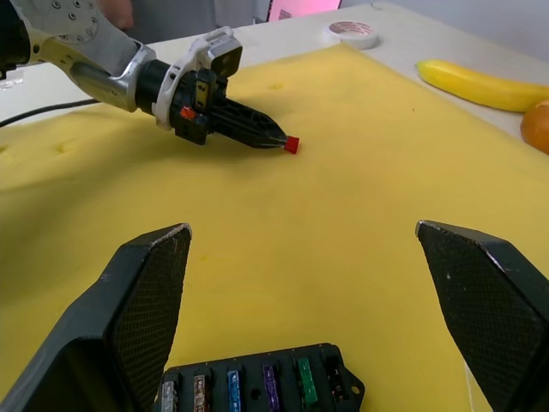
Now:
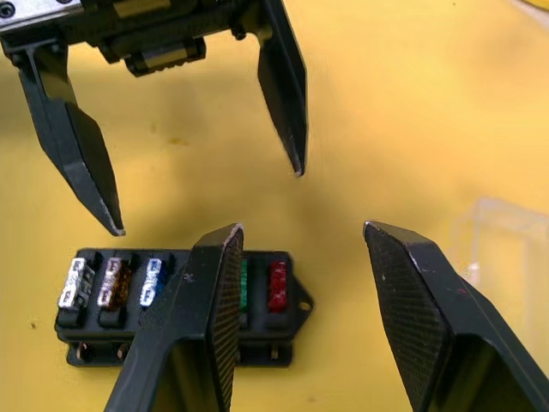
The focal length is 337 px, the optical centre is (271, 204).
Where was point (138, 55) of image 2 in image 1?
moved
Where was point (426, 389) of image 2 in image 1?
on the gripper
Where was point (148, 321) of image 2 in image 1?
on the gripper
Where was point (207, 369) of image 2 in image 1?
on the gripper
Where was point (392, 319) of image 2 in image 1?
on the gripper
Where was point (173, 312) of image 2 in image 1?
on the gripper
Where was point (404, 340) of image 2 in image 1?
on the gripper
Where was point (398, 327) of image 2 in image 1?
on the gripper
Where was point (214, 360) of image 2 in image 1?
on the gripper
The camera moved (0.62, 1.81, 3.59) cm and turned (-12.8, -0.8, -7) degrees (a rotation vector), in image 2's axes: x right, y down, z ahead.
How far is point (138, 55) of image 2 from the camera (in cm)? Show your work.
Match in image 1: it moved, so can't triangulate
Depth ~ 13.4 cm
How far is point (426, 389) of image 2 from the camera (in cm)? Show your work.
Match in image 1: it moves with the camera, so can't triangulate
Depth ~ 6.4 cm
